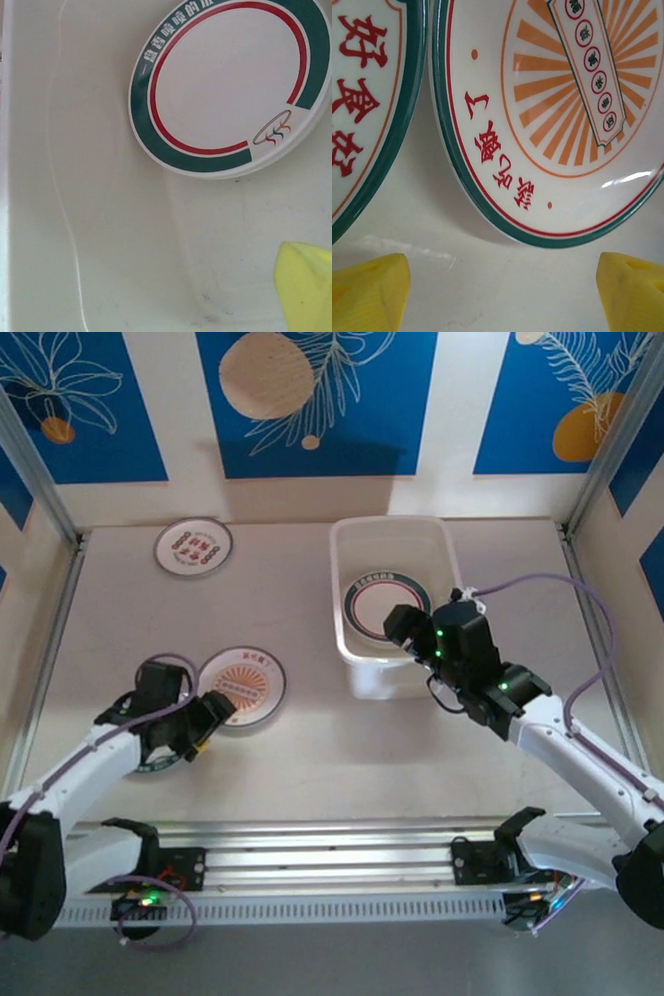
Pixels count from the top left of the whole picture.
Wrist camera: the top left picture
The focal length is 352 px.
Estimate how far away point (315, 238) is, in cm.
25.3
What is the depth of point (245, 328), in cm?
26.4
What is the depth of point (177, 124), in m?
0.31
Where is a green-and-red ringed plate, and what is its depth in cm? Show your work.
Location: (233, 77)
Opposite edges: (149, 154), (317, 3)
Size in pixels = √((317 − 149)² + (154 − 3)²) = 226 px
Real size ≈ 17.4 cm
Depth = focal length × real size ÷ size in pixels = 352 × 17.4 ÷ 226 = 27.1 cm
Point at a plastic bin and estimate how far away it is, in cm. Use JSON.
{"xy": [6, 143], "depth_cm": 22.2}
